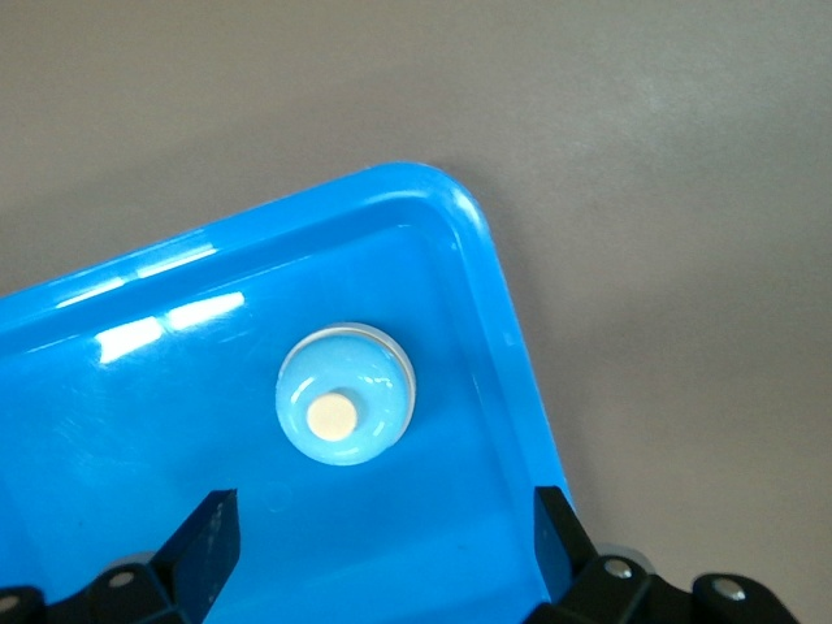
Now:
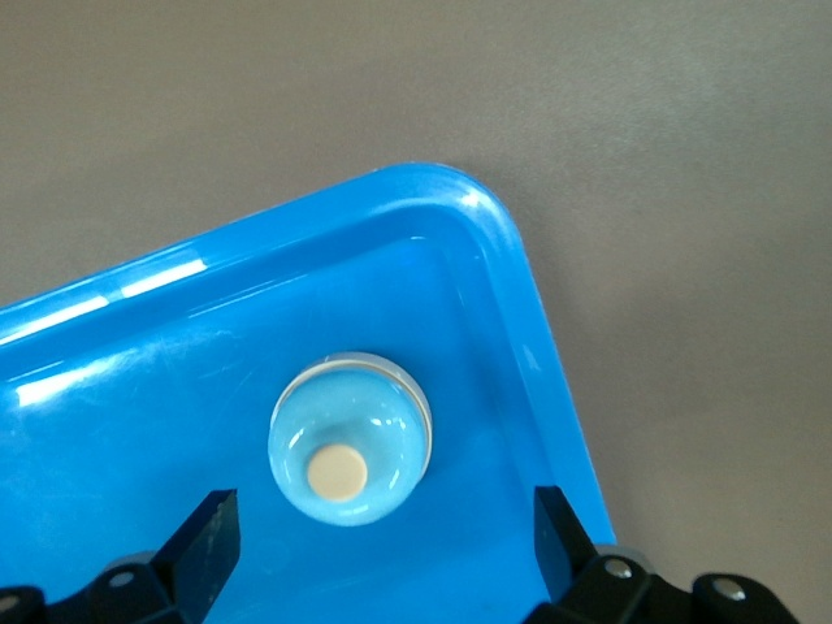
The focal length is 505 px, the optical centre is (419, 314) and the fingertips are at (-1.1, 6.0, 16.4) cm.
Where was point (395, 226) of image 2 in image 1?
[385, 216]
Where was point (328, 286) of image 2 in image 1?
[328, 266]
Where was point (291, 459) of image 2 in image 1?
[295, 407]
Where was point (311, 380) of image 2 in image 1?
[313, 343]
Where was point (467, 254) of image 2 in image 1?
[446, 241]
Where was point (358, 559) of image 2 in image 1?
[351, 501]
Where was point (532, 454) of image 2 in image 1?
[500, 415]
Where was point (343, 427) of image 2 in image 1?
[338, 382]
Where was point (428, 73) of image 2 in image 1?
[416, 86]
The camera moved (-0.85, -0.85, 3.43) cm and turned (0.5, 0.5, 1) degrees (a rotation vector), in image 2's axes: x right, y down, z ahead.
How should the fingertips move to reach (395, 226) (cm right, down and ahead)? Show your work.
Match in image 1: (385, 216)
Lens distortion: small
Without the rotation = (385, 216) rotated by (-0.5, -0.5, -1) degrees = (379, 221)
Disparity in x = 379 − 395 = -16 px
Pixels from centre = 379 − 419 = -40 px
Depth = (focal length × move right − pixels from centre × move ahead) ÷ disparity = (505 × (-0.85) − (-40) × 3.43) ÷ (-16) = (-429.25 − (-137.2)) ÷ (-16) = -292.05 ÷ (-16) = 18.3 cm
Right of the camera = (x − centre x) × depth ÷ focal length = (395 − 419) × 18.3 ÷ 505 = -0.9 cm
Down from the camera = (y − centre y) × depth ÷ focal length = (226 − 314) × 18.3 ÷ 505 = -3.2 cm
From the fingertips = (right, down, depth) − fingertips = (-0.9, -3.2, 18.3) − (-1.1, 6.0, 16.4) = (0.2, -9.2, 1.9) cm
Between the fingers? no
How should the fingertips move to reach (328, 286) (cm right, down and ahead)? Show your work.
Match in image 1: (328, 266)
Lens distortion: small
Without the rotation = (328, 266) rotated by (-0.5, -0.5, -1) degrees = (323, 272)
Disparity in y = 272 − 286 = -14 px
Pixels from centre = 272 − 314 = -42 px
Depth = (focal length × move down − pixels from centre × move ahead) ÷ disparity = (505 × (-0.85) − (-42) × 3.43) ÷ (-14) = (-429.25 − (-144.06)) ÷ (-14) = -285.19 ÷ (-14) = 20.4 cm
Right of the camera = (x − centre x) × depth ÷ focal length = (328 − 419) × 20.4 ÷ 505 = -3.7 cm
Down from the camera = (y − centre y) × depth ÷ focal length = (286 − 314) × 20.4 ÷ 505 = -1.1 cm
From the fingertips = (right, down, depth) − fingertips = (-3.7, -1.1, 20.4) − (-1.1, 6.0, 16.4) = (-2.6, -7.1, 4.0) cm
Between the fingers? no
